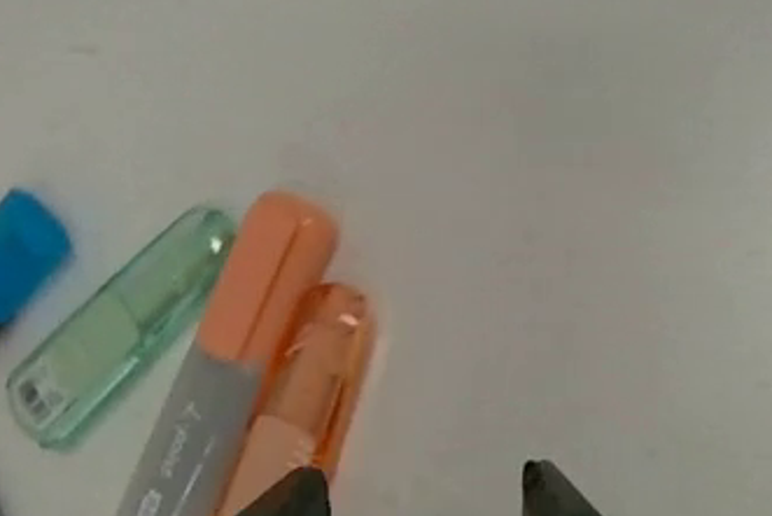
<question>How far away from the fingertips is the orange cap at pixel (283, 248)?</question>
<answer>~10.3 cm</answer>
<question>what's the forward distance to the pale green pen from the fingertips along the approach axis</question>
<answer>~8.4 cm</answer>
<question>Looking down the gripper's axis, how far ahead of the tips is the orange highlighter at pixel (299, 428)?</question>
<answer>~5.4 cm</answer>
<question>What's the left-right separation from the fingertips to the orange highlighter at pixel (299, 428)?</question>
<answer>3.3 cm to the left</answer>
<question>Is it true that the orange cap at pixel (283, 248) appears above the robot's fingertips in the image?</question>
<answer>yes</answer>
